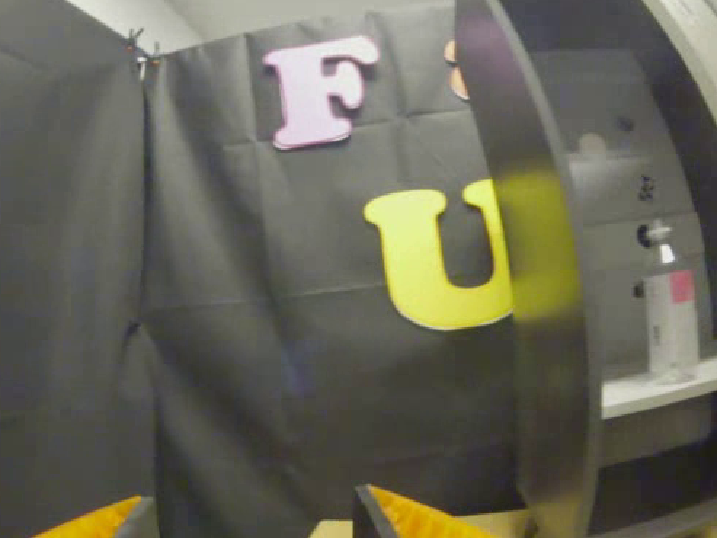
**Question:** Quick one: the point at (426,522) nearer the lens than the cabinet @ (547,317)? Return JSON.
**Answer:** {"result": true}

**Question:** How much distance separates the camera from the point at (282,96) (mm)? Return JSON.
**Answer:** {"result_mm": 1119}

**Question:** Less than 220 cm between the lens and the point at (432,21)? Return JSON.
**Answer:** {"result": true}

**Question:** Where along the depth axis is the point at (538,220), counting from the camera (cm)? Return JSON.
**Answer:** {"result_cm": 56.4}

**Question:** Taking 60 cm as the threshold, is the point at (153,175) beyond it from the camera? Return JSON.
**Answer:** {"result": true}

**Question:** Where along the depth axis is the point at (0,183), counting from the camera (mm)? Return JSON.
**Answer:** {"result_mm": 654}

